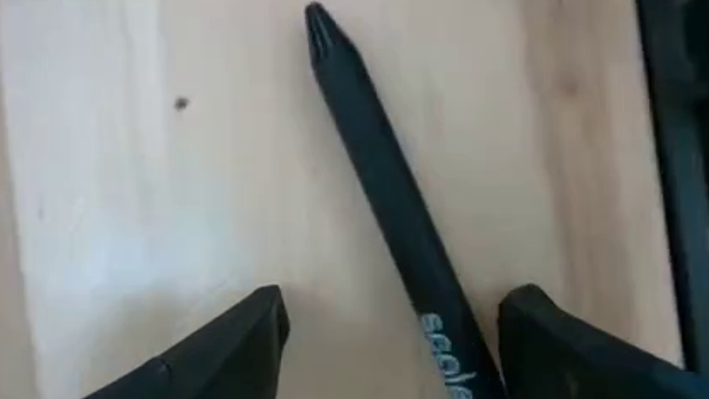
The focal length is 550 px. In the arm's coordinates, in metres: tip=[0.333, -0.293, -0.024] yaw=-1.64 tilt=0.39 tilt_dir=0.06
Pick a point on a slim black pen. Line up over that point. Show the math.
Slim black pen: pixel (386, 215)
Going straight down, the gripper lands at: (390, 316)
Gap right in the picture: about -0.001 m
Gap up in the picture: about 0.018 m
Picture right, in the arm's axes = (cos(yaw), sin(yaw)) = (cos(-1.64), sin(-1.64)) = (-0.069, -0.998)
Picture up, in the arm's axes = (-sin(yaw), cos(yaw)) = (0.998, -0.069)
Move = gap right * picture right + gap up * picture up = -0.001 * (-0.069, -0.998) + 0.018 * (0.998, -0.069) = (0.018, 0.000) m
New position = tip + move = (0.333, -0.293) + (0.018, 0.000) = (0.351, -0.293) m
Distance to move = sqrt(0.018^2 + 0.000^2) = 0.018 m
Lined up before the move (within 0.02 m)? 0.018 < 0.02, so yes
